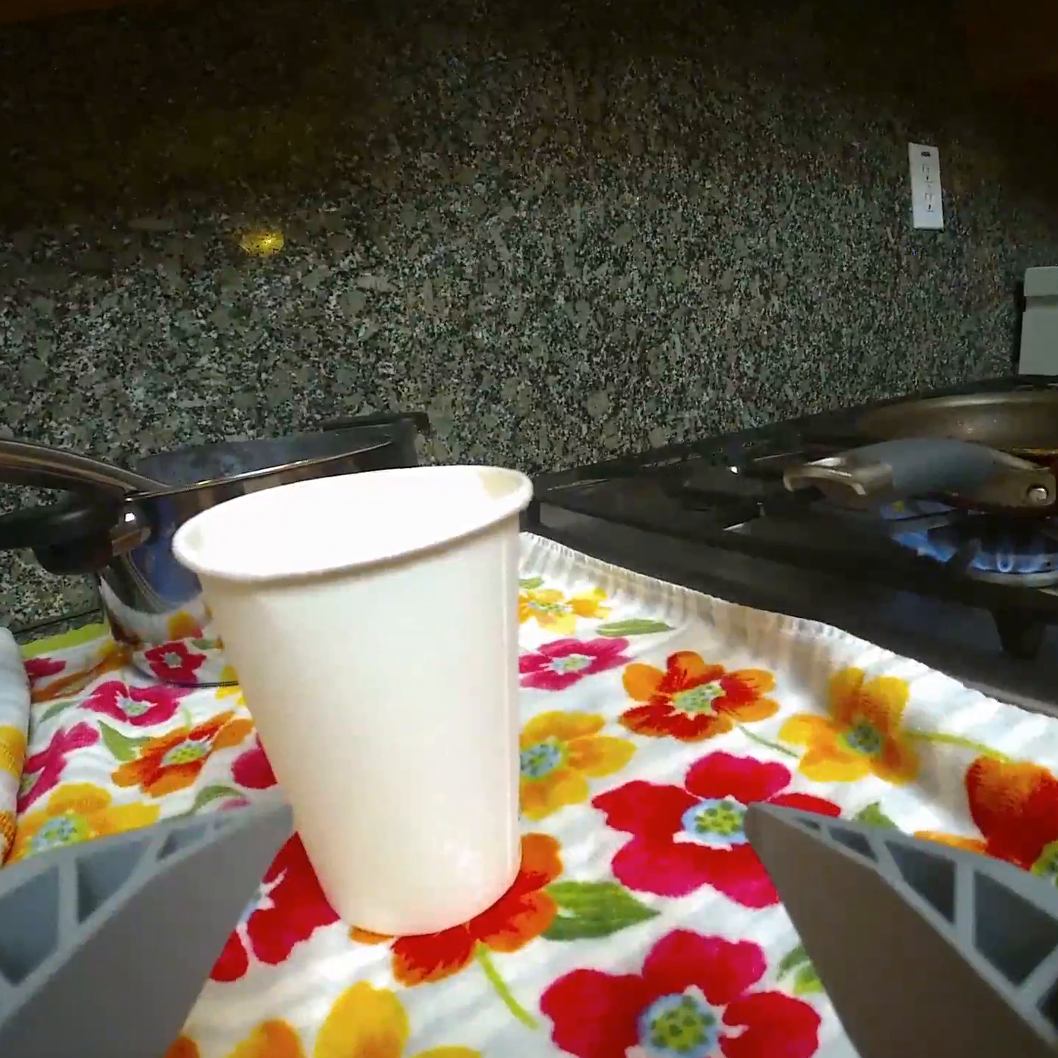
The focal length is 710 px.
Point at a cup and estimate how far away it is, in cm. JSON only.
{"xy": [364, 595], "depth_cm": 13.5}
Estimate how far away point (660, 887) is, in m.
0.185
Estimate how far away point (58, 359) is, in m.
0.491
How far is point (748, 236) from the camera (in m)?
0.751
